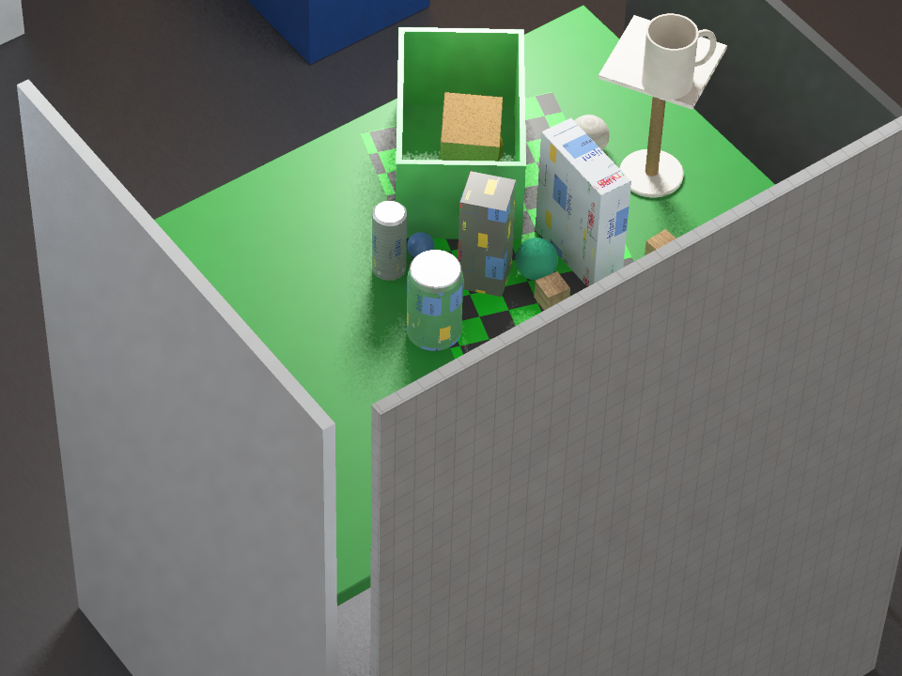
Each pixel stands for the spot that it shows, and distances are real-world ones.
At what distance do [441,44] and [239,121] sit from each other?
4.578ft

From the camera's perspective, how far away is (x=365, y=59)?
6481 millimetres

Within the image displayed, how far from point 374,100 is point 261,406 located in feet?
7.097

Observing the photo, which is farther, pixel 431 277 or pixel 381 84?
pixel 381 84

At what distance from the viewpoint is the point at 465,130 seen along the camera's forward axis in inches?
194.03

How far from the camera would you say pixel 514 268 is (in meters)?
4.909

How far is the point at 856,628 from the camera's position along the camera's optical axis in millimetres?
5360

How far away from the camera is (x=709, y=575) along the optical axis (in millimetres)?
4868

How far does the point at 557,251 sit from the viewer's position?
492.3 cm

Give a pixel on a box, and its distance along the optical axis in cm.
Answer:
[487,232], 476.4 cm

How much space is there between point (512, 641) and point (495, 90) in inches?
38.80

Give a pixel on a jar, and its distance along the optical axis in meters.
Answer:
(434, 300), 4.699 meters

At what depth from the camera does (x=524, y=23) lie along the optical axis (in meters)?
6.561

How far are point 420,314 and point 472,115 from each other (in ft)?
1.275

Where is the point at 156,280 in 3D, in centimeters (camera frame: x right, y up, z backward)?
(-41.8, 8.2, -444.9)

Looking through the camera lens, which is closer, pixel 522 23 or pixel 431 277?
pixel 431 277

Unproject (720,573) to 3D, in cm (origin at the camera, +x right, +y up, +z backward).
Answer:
(42.0, -36.7, -488.7)

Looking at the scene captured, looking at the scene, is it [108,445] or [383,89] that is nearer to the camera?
[108,445]

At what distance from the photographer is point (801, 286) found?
443.9 cm
